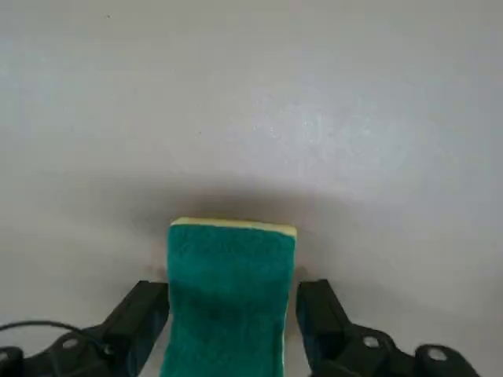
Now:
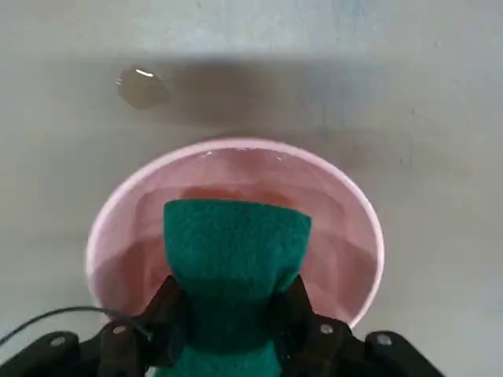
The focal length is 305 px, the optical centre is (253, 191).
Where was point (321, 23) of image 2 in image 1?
out of view
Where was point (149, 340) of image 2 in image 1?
on the gripper
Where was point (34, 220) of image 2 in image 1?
[472, 337]
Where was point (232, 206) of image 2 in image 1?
moved
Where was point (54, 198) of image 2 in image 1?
out of view
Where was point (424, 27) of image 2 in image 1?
out of view
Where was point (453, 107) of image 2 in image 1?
out of view
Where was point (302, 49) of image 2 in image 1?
out of view
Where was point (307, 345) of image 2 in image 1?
on the gripper
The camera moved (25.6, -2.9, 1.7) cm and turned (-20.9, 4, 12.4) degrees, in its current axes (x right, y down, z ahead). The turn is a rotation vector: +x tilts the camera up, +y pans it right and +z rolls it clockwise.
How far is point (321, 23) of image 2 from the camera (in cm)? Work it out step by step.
Same point in image 1: out of view, so can't triangulate
Depth by eye ~ 14.7 cm
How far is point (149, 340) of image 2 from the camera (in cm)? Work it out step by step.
Same point in image 1: it moves with the camera, so can't triangulate
Depth by eye ~ 10.2 cm
